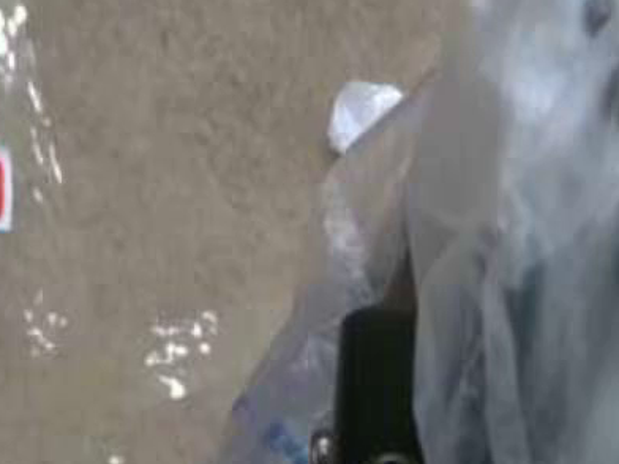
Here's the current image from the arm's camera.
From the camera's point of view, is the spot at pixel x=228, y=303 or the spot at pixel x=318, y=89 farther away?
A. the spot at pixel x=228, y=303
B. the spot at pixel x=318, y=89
B
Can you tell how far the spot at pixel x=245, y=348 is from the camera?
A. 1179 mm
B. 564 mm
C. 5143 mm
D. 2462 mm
B
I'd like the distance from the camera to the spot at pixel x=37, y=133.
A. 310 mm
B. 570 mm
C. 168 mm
B
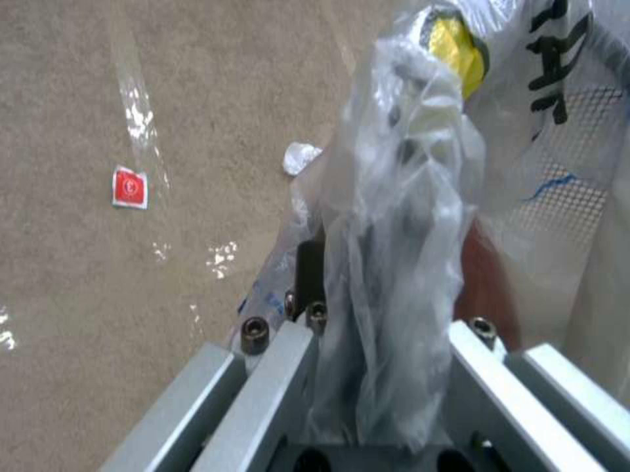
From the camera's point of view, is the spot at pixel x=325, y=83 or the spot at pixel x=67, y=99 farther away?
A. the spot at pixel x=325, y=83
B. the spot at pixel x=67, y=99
A
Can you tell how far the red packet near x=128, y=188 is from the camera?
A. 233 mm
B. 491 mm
B
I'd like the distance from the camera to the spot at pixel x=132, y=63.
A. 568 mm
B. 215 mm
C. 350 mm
A
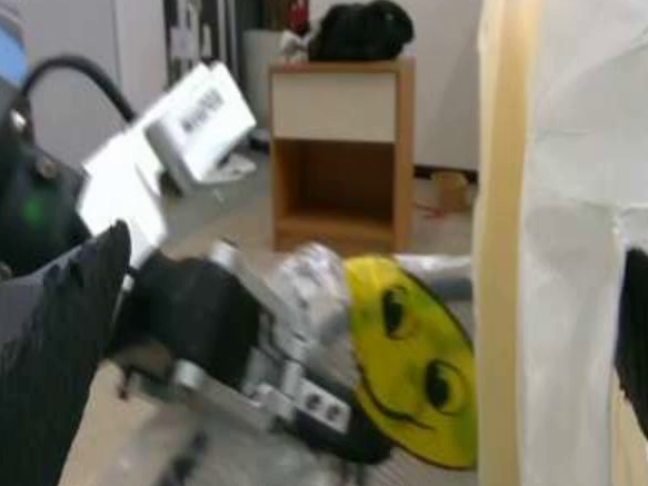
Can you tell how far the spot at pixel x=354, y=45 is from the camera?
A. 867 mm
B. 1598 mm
B
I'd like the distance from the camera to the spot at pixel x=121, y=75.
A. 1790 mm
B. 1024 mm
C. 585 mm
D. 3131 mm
A
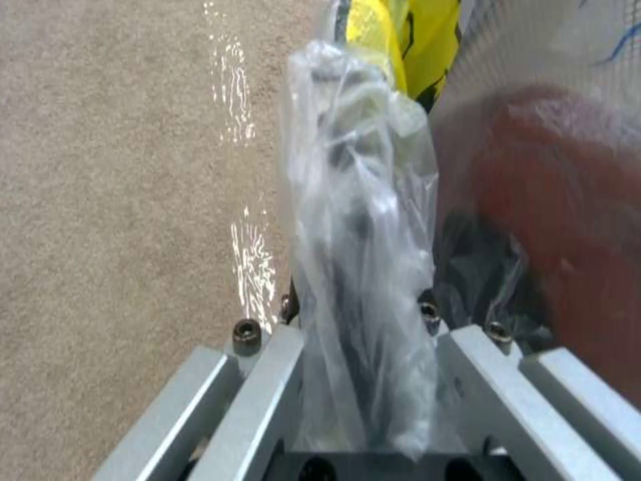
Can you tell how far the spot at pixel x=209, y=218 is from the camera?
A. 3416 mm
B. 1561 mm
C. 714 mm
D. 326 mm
D
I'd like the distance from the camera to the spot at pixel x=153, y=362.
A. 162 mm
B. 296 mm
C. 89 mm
B
